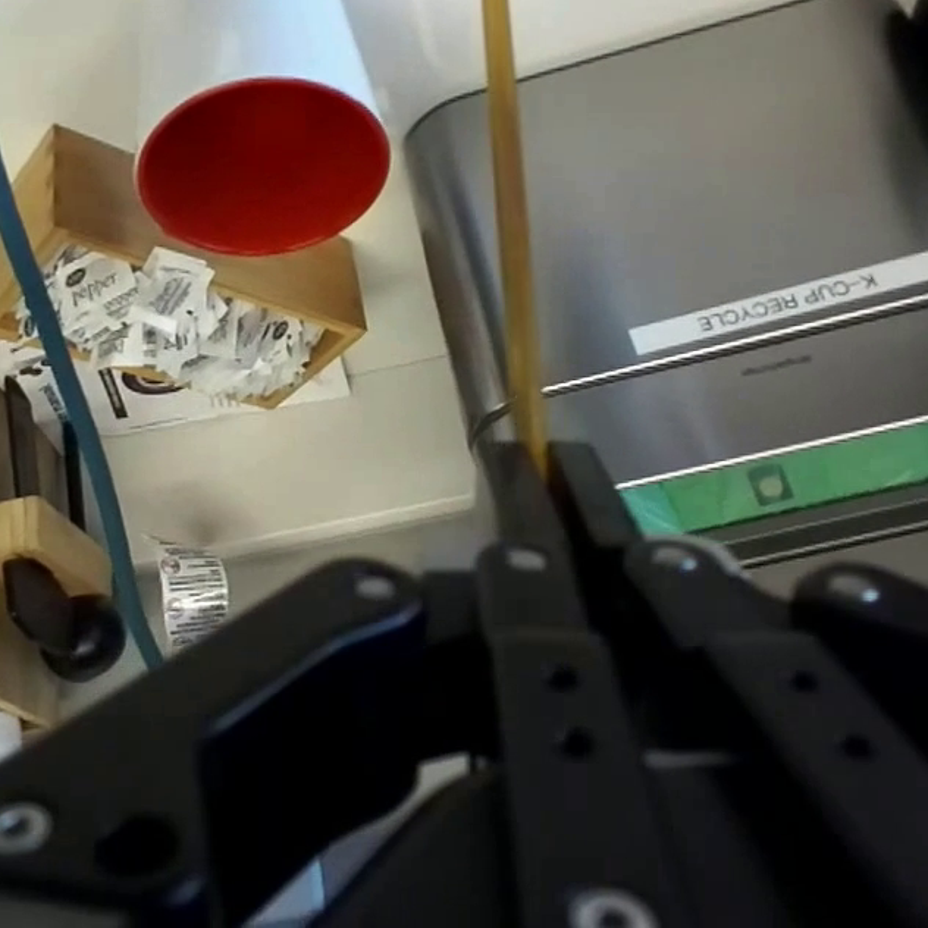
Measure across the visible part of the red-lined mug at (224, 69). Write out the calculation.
Real size ≈ 8.0 cm
Opposite edges: (140, 66), (368, 75)
Size in the image = √((368 - 140)² + (75 - 66)²) = 228 px
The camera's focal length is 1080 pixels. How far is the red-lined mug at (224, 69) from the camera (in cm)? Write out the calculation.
Depth = focal length · real size / size in the image = 1080 · 8.0 / 228 = 37.9 cm
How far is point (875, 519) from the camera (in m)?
0.492
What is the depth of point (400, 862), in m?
0.084
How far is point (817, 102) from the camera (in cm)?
46.2
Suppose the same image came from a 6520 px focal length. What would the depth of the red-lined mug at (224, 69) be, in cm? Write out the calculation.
Depth = focal length · real size / size in the image = 6520 · 8.0 / 228 = 228.8 cm
